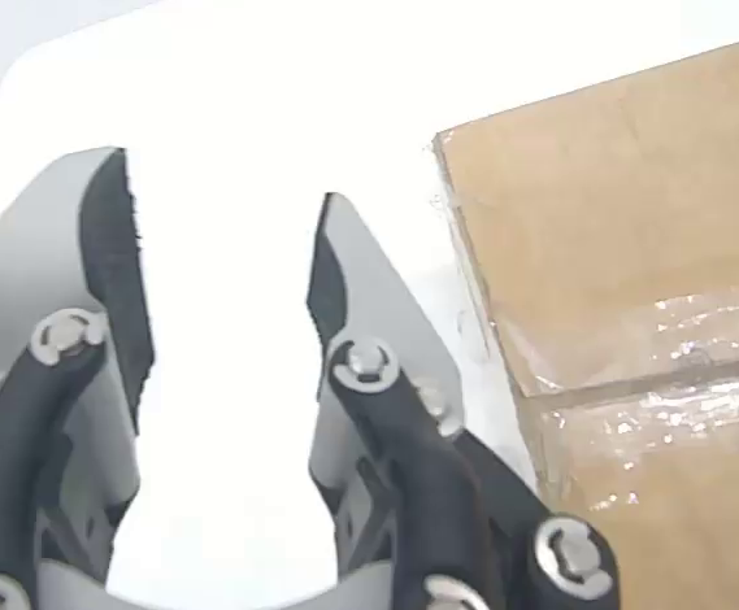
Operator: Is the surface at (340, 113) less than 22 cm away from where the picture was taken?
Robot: No.
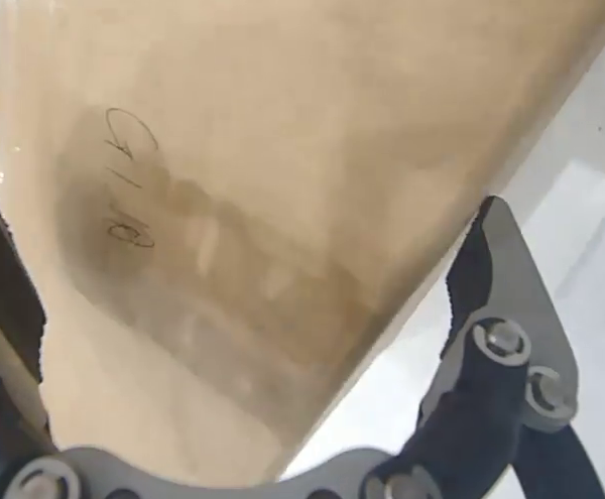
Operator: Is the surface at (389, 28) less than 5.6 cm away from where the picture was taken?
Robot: No.
